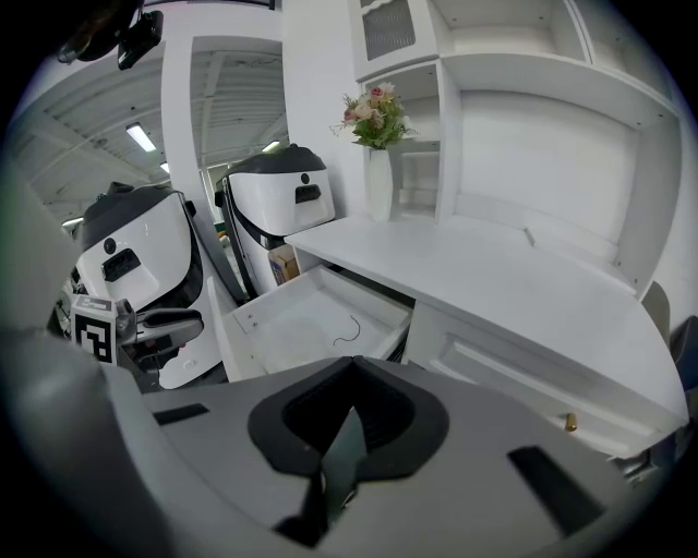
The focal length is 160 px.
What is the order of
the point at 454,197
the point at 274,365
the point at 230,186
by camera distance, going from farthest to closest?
the point at 230,186, the point at 454,197, the point at 274,365

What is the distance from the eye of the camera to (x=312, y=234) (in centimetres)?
43.1

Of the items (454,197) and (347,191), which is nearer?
(454,197)

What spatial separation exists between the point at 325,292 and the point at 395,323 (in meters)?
0.255

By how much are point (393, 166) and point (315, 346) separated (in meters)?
0.751

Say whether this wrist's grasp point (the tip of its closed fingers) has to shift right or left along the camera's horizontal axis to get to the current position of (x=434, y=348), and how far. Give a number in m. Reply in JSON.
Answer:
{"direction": "right", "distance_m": 0.131}

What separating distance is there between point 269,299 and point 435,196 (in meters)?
0.736

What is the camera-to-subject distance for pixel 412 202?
70.4 centimetres

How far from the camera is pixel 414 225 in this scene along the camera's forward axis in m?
0.450

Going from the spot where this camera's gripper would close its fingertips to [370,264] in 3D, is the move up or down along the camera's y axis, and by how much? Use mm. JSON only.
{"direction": "up", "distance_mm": 77}

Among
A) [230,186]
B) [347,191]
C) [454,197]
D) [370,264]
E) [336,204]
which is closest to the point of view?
[370,264]

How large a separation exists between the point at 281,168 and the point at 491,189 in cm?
85.7

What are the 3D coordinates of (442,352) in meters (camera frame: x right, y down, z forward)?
(0.134, 0.111, 0.220)

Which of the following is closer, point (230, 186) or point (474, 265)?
point (474, 265)

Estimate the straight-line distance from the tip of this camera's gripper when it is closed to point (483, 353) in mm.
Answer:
192

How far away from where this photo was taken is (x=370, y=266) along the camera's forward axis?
26.1cm

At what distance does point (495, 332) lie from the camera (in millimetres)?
144

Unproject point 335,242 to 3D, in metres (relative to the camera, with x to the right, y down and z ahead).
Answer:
(-0.041, -0.083, 0.365)

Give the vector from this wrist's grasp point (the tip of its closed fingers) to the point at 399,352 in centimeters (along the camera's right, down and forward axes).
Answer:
(9.7, 9.1, 19.4)

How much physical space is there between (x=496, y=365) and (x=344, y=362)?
211mm

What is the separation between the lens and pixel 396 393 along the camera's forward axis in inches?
2.62

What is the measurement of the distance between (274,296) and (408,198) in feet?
2.301

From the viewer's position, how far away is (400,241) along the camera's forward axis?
1.130 feet

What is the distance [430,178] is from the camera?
1.976 ft

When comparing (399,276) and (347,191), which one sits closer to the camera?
(399,276)

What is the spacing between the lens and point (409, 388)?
0.218 ft

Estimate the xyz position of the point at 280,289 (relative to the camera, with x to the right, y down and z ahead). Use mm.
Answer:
(-206, 29, 443)
